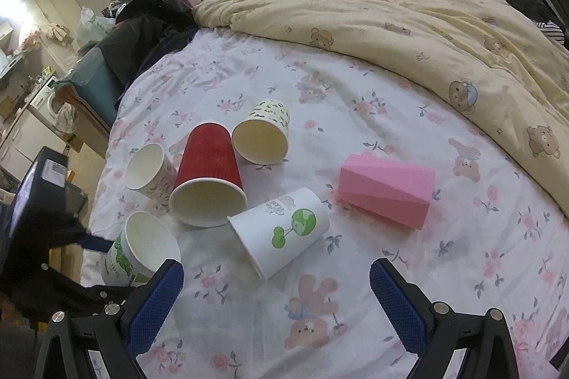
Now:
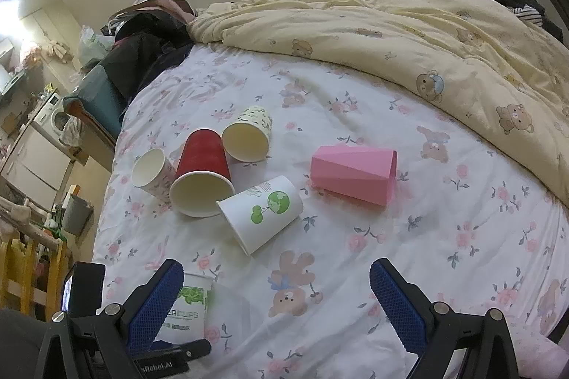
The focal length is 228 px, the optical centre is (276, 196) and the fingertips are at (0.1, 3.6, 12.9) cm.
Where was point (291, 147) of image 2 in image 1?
[312, 151]
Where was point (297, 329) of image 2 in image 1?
[316, 361]
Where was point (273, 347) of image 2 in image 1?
out of view
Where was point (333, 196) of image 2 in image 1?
[360, 213]
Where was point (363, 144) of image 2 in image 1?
[393, 153]
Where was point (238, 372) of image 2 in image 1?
out of view
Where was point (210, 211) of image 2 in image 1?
[215, 220]
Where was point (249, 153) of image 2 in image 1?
[265, 155]
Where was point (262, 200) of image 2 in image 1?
[285, 220]
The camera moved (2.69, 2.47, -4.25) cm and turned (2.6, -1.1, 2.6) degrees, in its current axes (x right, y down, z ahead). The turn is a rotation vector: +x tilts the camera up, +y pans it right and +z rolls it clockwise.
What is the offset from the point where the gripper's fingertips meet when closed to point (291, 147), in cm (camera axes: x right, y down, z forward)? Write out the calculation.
Same point in image 1: (312, 151)
Lens distortion: small
Corrected for the turn = (312, 151) rotated by (-2.6, 1.1, -2.6) degrees = (314, 160)
Parallax in x = 314 − 291 = 23 px
Pixels from centre = 314 − 276 = 38 px
Depth = (focal length × move right − pixels from centre × move ahead) / parallax = (228 × 2.69 − 38 × (-4.25)) / 23 = (613.32 − (-161.5)) / 23 = 774.82 / 23 = 33.7 cm
Right of the camera ≈ 2.2 cm
Down from the camera ≈ -7.4 cm
Offset = (right, down, depth) − fingertips = (2.2, -7.4, 33.7) − (0.1, 3.6, 12.9) = (2.1, -11.0, 20.8) cm
Between the fingers? no
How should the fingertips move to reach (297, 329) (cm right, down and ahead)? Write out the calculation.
Same point in image 1: (316, 361)
Lens distortion: too large to triangulate
Estimated depth ≈ 20.2 cm
Right of the camera ≈ 2.1 cm
Down from the camera ≈ 13.4 cm
Offset = (right, down, depth) − fingertips = (2.1, 13.4, 20.2) − (0.1, 3.6, 12.9) = (2.0, 9.8, 7.3) cm
Between the fingers? no
